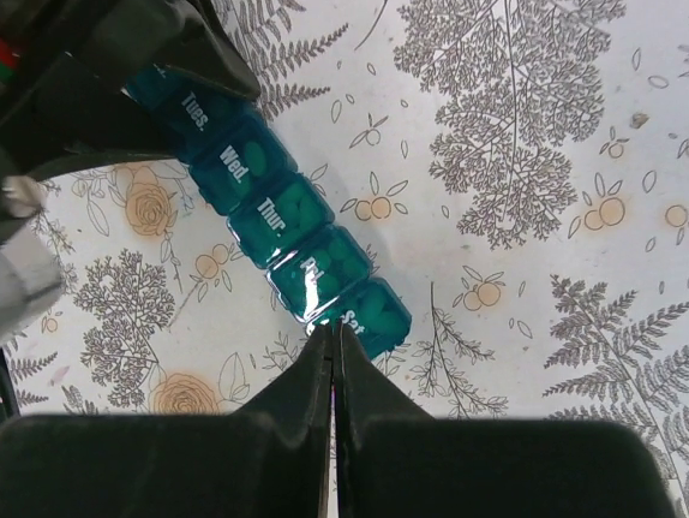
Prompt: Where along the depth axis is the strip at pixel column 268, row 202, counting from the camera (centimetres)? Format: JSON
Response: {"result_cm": 19.9}

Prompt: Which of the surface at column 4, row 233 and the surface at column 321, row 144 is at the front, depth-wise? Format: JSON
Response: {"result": "surface at column 4, row 233"}

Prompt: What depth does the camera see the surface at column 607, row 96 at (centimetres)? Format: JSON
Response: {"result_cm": 19.2}

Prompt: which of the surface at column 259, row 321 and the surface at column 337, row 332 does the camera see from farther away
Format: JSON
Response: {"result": "surface at column 259, row 321"}

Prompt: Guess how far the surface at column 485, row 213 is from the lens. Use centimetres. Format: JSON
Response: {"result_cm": 20.5}

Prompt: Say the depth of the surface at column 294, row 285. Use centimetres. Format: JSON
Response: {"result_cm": 19.9}

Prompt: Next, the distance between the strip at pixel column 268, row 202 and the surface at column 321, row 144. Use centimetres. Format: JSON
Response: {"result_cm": 4.0}

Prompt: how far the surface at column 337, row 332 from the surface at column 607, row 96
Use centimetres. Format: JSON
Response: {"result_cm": 14.9}

